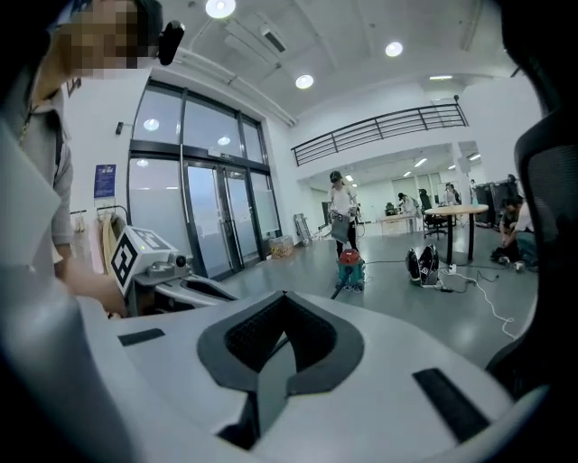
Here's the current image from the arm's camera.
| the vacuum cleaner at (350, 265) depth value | 59.3in |
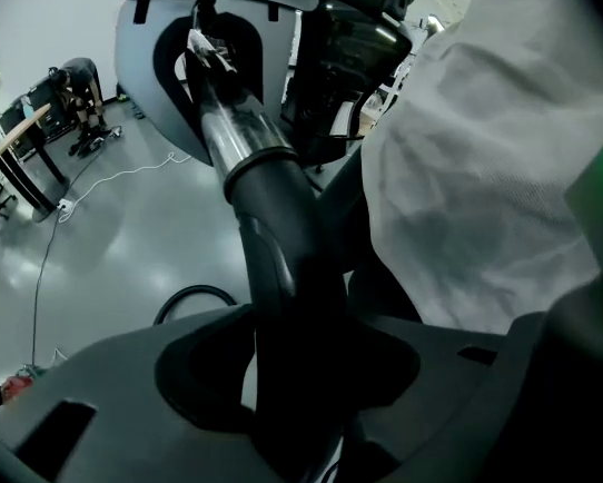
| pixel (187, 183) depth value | 40.1in |
